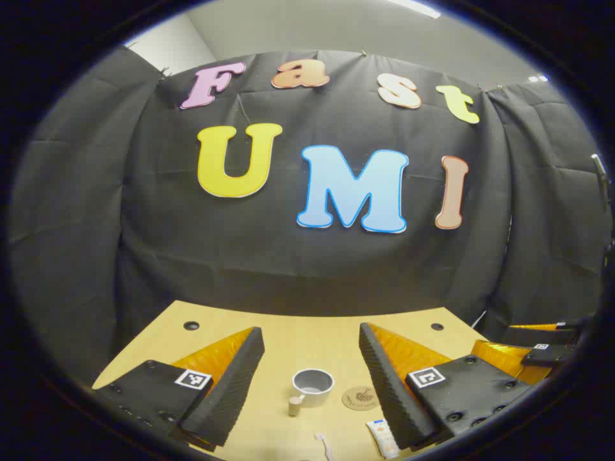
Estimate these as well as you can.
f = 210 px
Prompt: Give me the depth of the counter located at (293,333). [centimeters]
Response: 57.2 cm

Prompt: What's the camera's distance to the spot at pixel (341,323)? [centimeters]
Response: 63.8 cm

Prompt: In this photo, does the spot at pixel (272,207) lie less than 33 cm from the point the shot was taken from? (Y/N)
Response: N

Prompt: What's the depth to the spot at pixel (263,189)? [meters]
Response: 0.679 m

